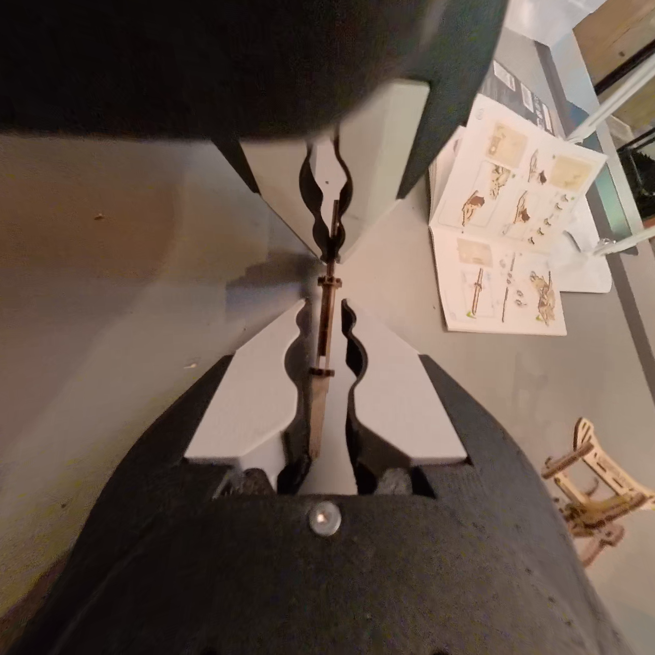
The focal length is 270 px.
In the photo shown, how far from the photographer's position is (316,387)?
14.9 cm

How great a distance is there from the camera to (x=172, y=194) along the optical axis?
0.145 meters

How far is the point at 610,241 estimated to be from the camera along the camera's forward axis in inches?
12.00

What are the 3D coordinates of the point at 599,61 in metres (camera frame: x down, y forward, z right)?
(-2.085, 2.155, 2.133)

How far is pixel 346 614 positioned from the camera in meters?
0.039

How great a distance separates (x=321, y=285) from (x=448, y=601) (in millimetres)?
131

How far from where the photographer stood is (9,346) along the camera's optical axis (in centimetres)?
10.6

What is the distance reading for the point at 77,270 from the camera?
120mm

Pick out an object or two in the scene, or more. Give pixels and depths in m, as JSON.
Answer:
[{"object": "collar", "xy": [321, 372], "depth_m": 0.145}]

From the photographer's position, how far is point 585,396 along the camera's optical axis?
0.269 metres

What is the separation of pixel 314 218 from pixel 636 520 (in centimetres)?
39.8

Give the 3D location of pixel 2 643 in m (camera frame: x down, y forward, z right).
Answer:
(0.103, 0.089, -0.105)

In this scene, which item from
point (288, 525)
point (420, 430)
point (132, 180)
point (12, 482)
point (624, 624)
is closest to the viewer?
point (288, 525)

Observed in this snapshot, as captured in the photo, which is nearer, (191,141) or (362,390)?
(362,390)

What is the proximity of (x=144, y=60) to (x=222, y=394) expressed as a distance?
7.0 cm

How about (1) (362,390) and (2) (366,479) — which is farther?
(2) (366,479)

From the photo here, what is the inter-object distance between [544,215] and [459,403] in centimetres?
28.1

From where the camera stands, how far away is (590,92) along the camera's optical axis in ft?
1.597
